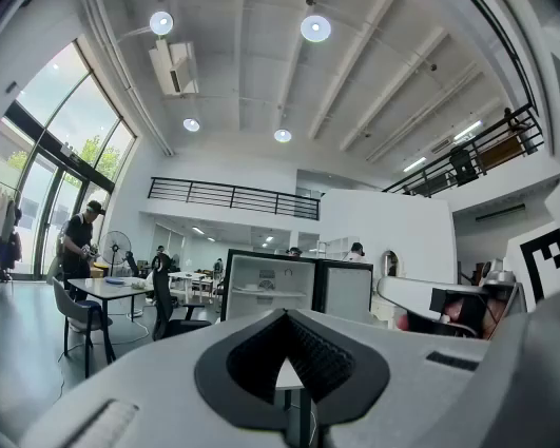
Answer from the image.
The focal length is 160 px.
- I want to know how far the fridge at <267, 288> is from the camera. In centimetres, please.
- It's roughly 83.7 centimetres from the lens.
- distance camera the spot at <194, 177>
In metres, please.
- The depth is 5.012 metres.
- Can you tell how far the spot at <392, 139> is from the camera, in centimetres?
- It's roughly 486.3 centimetres from the lens.
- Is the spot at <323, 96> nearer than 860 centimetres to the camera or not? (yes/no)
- yes
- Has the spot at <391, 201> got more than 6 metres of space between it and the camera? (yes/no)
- no
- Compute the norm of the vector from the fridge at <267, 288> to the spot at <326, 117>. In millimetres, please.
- 5849 millimetres
